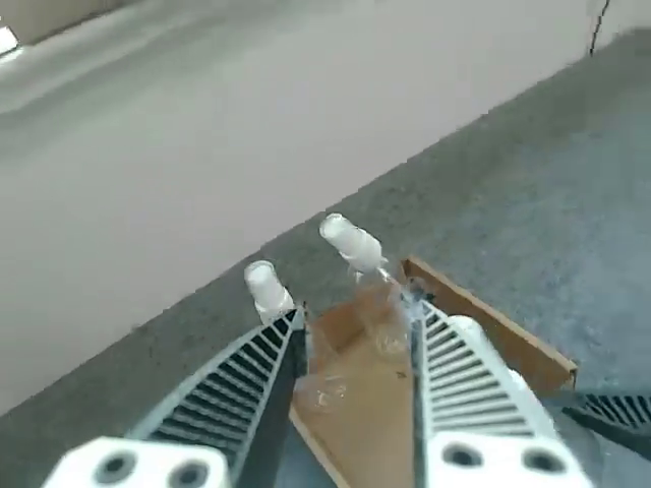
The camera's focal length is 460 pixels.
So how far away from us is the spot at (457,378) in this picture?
Looks like 9.5 cm.

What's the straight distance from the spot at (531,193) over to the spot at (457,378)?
Around 38.9 cm, point to point.

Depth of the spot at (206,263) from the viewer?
48.1 cm, roughly.

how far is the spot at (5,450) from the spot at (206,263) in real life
Estimated: 24.4 cm.

